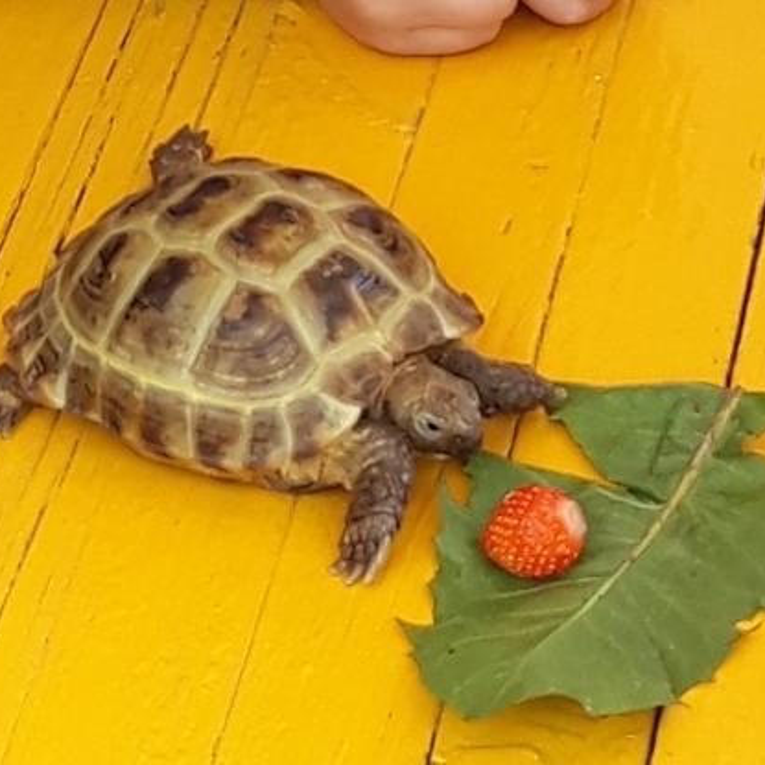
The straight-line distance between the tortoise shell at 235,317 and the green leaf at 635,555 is 11.6 centimeters.
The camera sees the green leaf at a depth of 86.6 centimeters.
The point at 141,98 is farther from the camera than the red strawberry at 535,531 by 13.4 centimeters.
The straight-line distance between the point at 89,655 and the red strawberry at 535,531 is 11.5 centimeters.
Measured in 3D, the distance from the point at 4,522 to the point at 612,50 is 23.2 centimeters.
